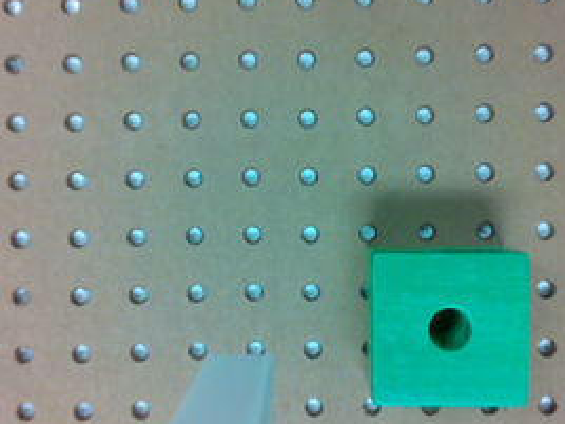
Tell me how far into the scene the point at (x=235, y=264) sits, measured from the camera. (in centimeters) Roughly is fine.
27

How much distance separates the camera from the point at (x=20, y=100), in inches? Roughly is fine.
11

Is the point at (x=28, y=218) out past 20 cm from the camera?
Yes

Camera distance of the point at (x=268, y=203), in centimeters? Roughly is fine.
27

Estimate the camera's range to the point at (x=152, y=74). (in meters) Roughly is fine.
0.27

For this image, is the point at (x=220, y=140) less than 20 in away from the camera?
Yes

